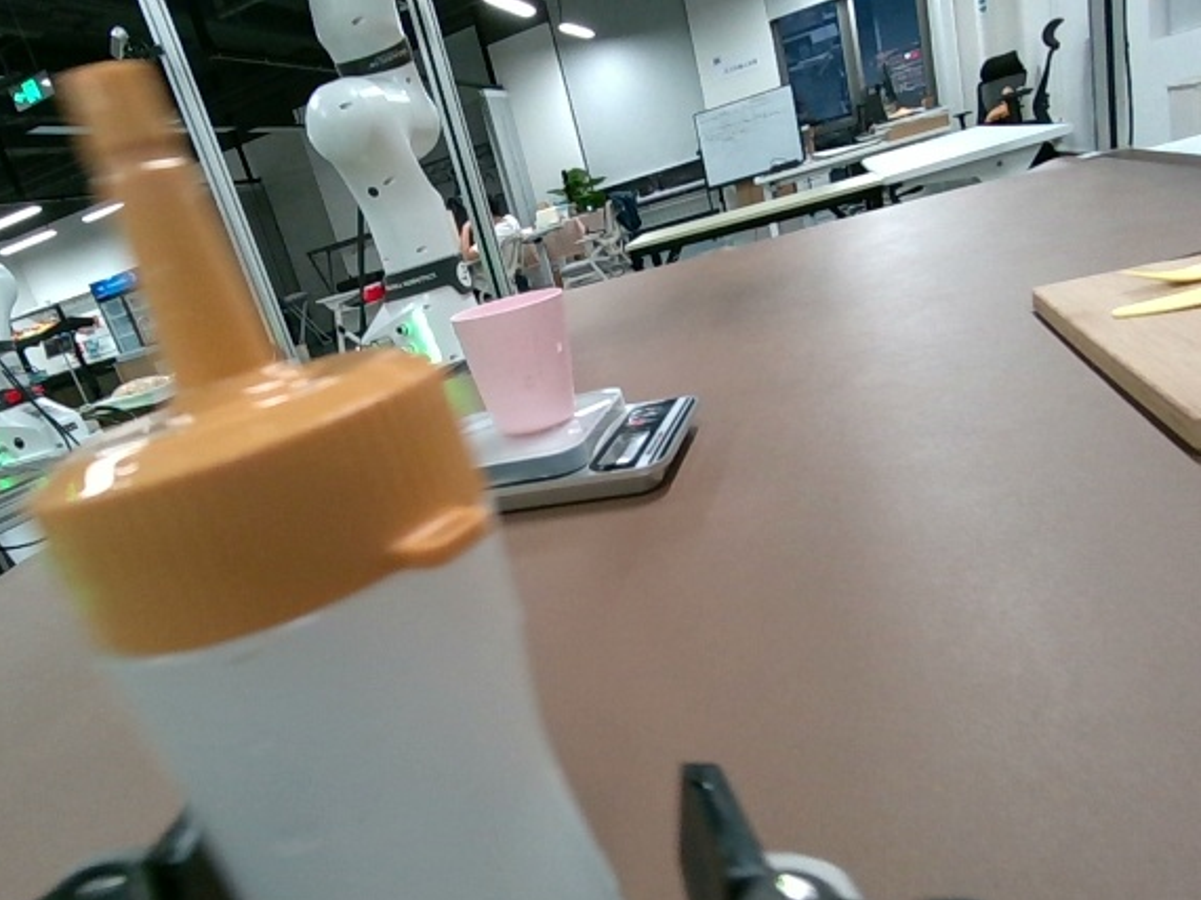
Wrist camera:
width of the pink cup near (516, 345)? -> Approx. 6.5 centimetres
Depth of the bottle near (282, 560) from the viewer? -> Approx. 8.6 centimetres
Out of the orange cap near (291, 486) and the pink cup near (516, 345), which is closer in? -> The orange cap
